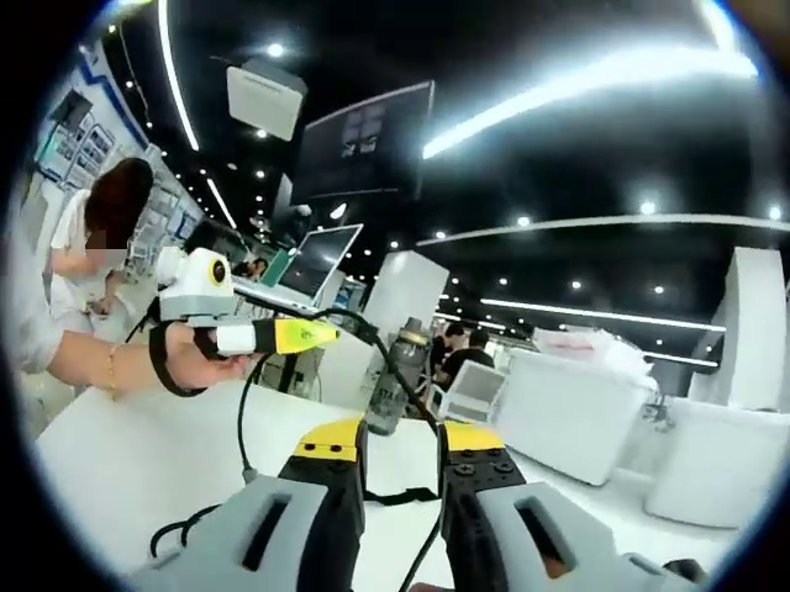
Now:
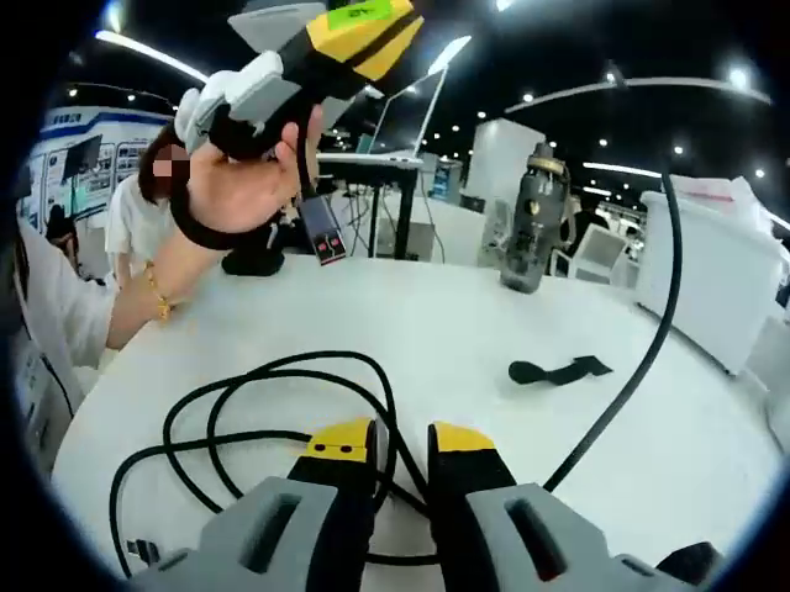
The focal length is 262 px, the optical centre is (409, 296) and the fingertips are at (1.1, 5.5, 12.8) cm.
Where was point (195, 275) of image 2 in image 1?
[145, 386]
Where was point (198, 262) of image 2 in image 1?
[151, 382]
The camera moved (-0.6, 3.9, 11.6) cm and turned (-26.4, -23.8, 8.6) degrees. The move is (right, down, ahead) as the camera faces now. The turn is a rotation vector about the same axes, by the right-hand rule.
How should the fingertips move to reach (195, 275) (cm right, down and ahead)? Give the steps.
In image 1: (145, 386)
Lens distortion: too large to triangulate
Depth by eye: about 15.6 cm
Right of the camera: about -17.0 cm
Down from the camera: about -1.6 cm
From the fingertips = (right, down, depth) - fingertips = (-17.0, -1.6, 15.6) - (1.1, 5.5, 12.8) = (-18.1, -7.1, 2.8) cm
If I closed now, would that point be between the fingertips? no
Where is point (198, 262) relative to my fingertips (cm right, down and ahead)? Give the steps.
In image 1: (151, 382)
Lens distortion: too large to triangulate
Depth by eye: about 14.7 cm
Right of the camera: about -15.8 cm
Down from the camera: about -2.6 cm
From the fingertips = (right, down, depth) - fingertips = (-15.8, -2.6, 14.7) - (1.1, 5.5, 12.8) = (-16.9, -8.1, 1.9) cm
If I closed now, would that point be between the fingertips? no
